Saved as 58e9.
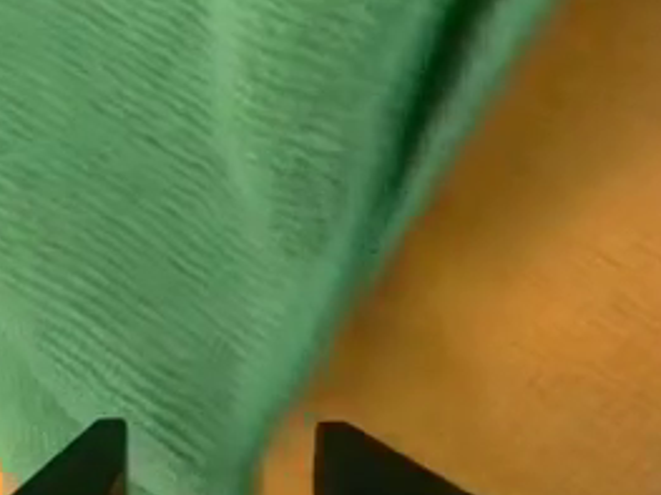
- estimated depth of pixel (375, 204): 4.1 inches.
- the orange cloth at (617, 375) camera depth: 3.8 inches.
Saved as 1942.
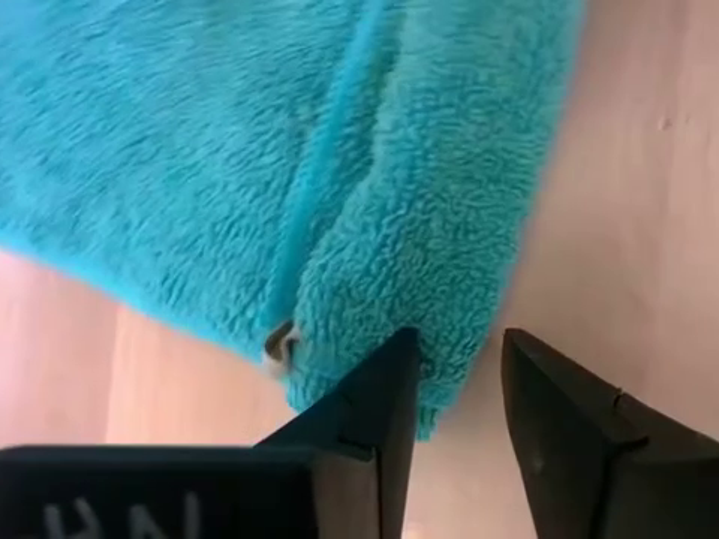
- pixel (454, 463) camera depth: 4.5 inches.
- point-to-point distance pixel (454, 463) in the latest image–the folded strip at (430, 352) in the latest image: 1.1 inches.
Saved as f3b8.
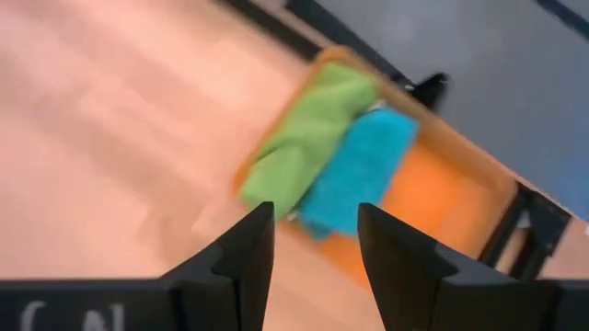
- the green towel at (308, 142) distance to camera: 12.0 inches.
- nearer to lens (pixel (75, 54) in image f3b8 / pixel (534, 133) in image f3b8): Pixel (75, 54) in image f3b8.
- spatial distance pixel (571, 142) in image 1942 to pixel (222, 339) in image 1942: 3.8 inches.
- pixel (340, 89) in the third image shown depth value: 12.3 inches.
